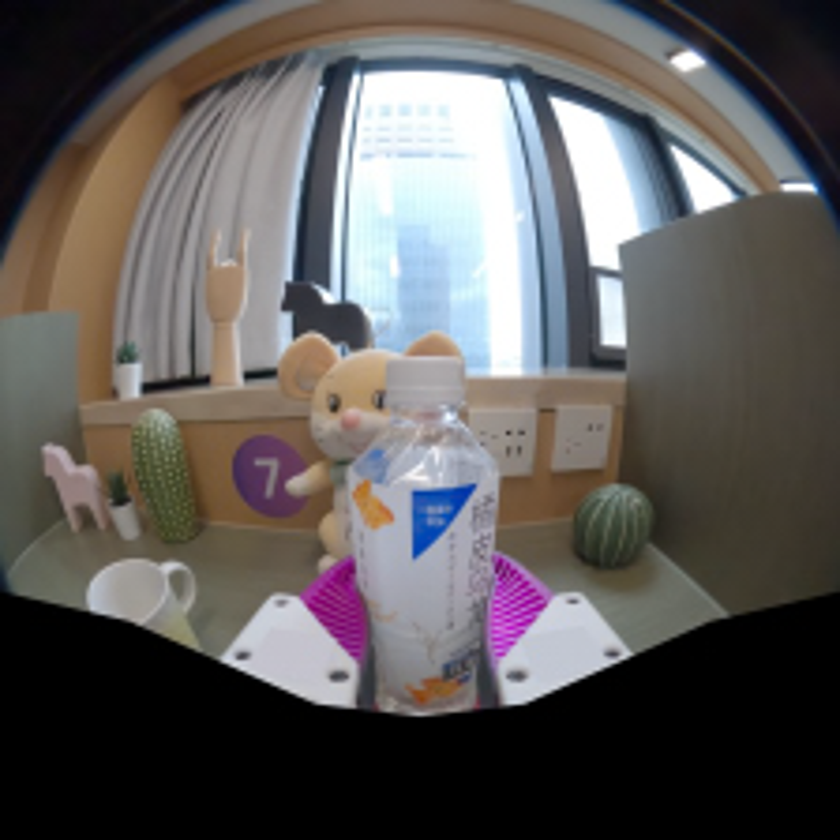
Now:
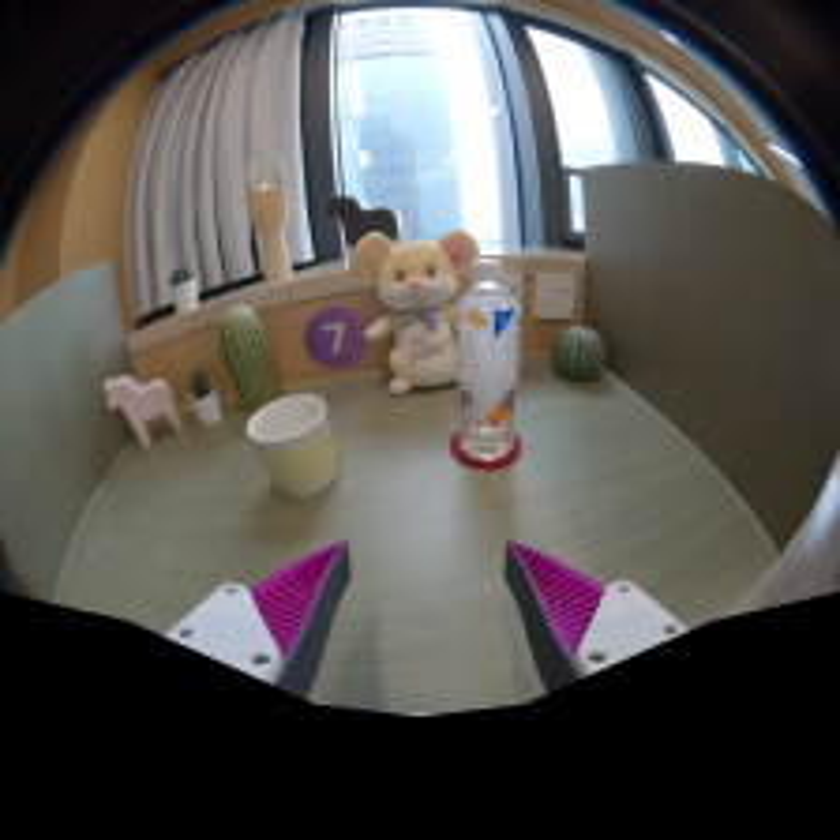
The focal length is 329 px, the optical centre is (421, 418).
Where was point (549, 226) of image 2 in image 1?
[575, 341]
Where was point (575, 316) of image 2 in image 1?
[609, 465]
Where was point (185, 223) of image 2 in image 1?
[164, 294]
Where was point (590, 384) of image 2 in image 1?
[626, 572]
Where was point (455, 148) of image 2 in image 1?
[473, 245]
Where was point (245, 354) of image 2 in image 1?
[157, 472]
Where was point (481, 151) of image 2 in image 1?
[502, 250]
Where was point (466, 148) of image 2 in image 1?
[485, 245]
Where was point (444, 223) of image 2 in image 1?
[455, 336]
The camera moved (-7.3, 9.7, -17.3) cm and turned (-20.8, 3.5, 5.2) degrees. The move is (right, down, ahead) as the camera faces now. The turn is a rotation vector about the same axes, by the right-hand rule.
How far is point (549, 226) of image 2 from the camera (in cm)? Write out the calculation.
In image 1: (575, 341)
Lens distortion: too large to triangulate
Depth ≈ 96.0 cm
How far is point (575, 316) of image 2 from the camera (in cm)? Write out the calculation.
In image 1: (609, 465)
Lens distortion: too large to triangulate
Depth ≈ 59.3 cm
